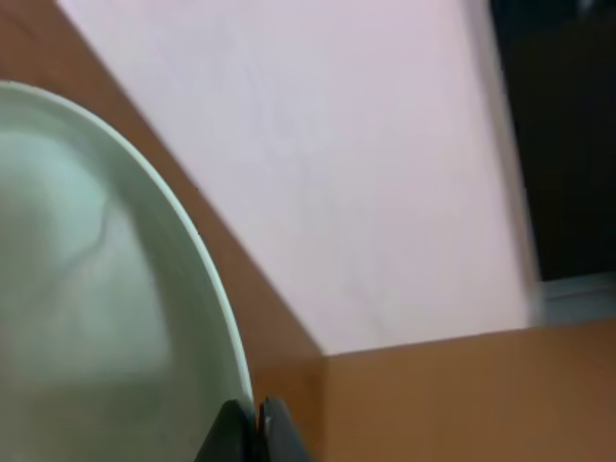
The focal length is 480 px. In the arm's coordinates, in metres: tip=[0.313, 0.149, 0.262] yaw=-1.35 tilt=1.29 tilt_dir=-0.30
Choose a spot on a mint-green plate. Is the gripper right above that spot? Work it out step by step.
Mint-green plate: pixel (74, 405)
Spot straight below the gripper: (87, 454)
Gap right in the picture ≈ -0.005 m
Gap up in the picture ≈ 0.010 m
Picture right, in the arm's axes = (cos(yaw), sin(yaw)) = (cos(-1.35), sin(-1.35)) = (0.219, -0.976)
Picture up, in the arm's axes = (-sin(yaw), cos(yaw)) = (0.976, 0.219)
Move = gap right * picture right + gap up * picture up = -0.005 * (0.219, -0.976) + 0.010 * (0.976, 0.219) = (0.009, 0.007) m
New position = tip + move = (0.313, 0.149) + (0.009, 0.007) = (0.322, 0.156) m
Distance to move = sqrt(0.009^2 + 0.007^2) = 0.011 m
Lined up (within 0.02 m)? 0.011 < 0.02, so yes
